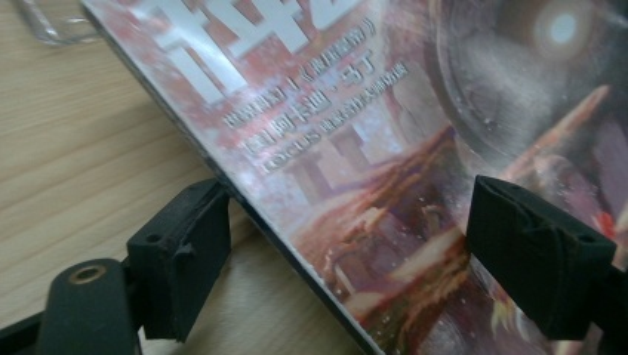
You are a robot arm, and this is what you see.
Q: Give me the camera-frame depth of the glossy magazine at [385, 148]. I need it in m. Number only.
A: 0.104
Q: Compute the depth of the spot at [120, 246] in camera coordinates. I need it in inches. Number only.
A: 4.2
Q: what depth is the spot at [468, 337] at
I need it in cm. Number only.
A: 9.6
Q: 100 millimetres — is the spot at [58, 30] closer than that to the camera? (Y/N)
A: N
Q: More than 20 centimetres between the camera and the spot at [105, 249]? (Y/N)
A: N
